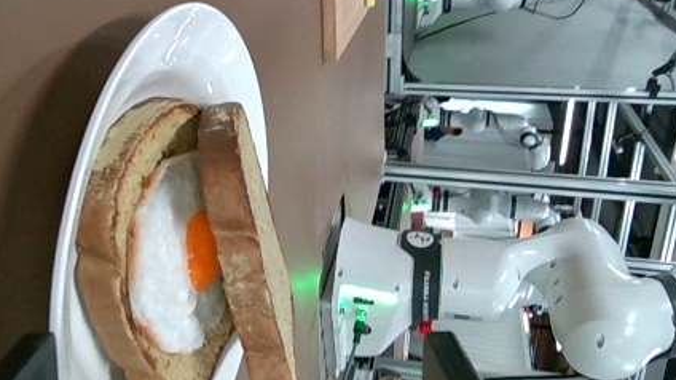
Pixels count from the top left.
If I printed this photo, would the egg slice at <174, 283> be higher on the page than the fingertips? Yes
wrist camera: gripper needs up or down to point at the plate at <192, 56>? Up
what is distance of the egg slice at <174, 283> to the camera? About 264mm
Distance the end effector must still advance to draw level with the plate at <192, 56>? About 143mm
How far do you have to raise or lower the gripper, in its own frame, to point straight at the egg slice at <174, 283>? Down 20mm
